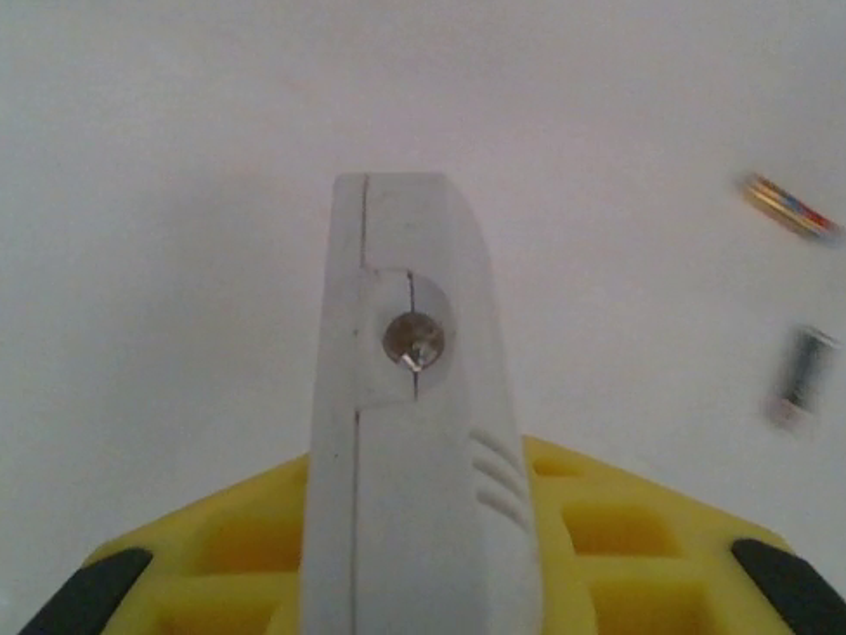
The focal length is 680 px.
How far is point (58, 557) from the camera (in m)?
0.20
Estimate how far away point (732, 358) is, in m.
0.26
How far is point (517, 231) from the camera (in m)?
0.23
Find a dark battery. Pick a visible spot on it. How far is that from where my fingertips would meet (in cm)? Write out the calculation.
Where the fingertips would meet: pixel (440, 471), depth: about 9.4 cm
Dark battery: pixel (812, 347), depth: about 27.2 cm
Forward = object depth - fingertip depth = 27.2 - 9.4 = 17.8 cm
Right of the fingertips: about 15.2 cm
Down from the fingertips: about 1.7 cm
Distance = sqrt(forward^2 + right^2 + down^2) = sqrt(17.8^2 + 15.2^2 + 1.7^2) = 23.5 cm
